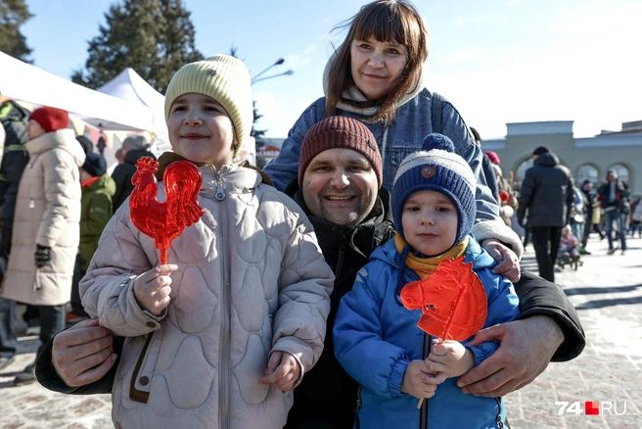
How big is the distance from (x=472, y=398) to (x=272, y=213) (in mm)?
905

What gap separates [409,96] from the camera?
212cm

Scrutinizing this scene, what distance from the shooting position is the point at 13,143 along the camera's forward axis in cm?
479

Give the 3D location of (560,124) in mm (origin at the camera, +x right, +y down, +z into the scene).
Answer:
(21527, -8056, 42594)

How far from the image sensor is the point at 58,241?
166 inches

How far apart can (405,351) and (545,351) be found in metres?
0.44

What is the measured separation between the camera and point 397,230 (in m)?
1.75

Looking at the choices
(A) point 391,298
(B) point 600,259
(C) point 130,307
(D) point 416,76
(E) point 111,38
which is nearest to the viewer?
(C) point 130,307

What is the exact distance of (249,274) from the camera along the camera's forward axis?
59.6 inches

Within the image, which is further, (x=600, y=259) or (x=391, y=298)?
(x=600, y=259)

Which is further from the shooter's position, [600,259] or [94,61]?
[94,61]

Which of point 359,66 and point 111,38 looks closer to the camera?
point 359,66

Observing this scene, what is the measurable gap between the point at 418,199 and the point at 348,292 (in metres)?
0.43

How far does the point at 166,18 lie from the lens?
33.7m

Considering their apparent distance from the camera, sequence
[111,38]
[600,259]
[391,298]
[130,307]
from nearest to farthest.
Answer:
[130,307] < [391,298] < [600,259] < [111,38]

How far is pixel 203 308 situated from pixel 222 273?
0.12m

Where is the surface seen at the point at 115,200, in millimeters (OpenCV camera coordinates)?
(-2576, -178, 5949)

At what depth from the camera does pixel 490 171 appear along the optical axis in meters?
4.25

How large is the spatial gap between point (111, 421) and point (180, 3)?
36.3 metres

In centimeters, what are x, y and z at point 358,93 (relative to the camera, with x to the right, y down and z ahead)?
(17, -56, 219)

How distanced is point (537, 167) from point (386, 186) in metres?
6.58

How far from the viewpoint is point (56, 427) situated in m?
3.33

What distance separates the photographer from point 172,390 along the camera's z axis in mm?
1399
